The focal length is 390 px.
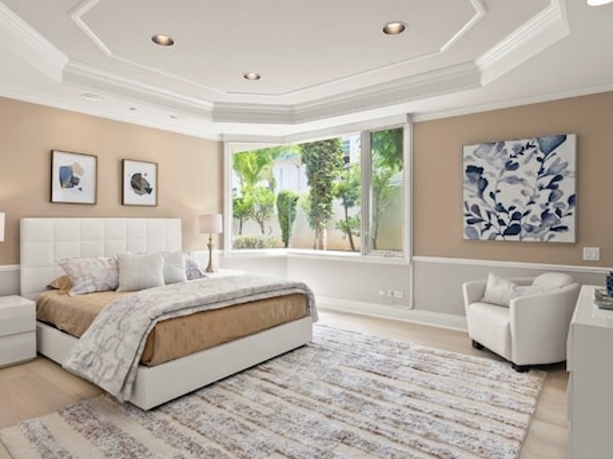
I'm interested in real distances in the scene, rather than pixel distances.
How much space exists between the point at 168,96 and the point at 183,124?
74 cm

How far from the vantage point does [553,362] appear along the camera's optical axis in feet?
10.6

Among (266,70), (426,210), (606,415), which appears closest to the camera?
(606,415)

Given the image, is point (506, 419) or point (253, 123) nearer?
point (506, 419)

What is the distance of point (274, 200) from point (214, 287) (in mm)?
2959

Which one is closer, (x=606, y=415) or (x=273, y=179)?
(x=606, y=415)

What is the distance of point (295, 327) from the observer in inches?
150

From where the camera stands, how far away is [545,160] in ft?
12.5

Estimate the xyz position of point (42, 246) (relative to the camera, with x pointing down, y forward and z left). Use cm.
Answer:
(16, 398, 264)

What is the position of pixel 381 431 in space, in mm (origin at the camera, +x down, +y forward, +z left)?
(1220, 2389, -455)

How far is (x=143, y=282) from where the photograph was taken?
392cm

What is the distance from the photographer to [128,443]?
90.2 inches

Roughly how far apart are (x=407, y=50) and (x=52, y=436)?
3.74m

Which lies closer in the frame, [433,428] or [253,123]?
[433,428]

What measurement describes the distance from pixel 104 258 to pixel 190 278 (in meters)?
0.92

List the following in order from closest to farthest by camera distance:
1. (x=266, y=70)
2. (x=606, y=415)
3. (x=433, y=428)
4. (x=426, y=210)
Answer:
(x=606, y=415) < (x=433, y=428) < (x=266, y=70) < (x=426, y=210)

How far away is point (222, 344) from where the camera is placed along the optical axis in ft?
10.2

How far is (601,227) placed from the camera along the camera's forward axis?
359 centimetres

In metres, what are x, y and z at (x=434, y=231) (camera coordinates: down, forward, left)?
(0.02, 4.61, -1.53)

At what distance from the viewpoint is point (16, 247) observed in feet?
13.0

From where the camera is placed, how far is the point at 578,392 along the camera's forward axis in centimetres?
190

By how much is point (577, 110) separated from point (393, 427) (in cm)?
338

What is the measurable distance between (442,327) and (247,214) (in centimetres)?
327
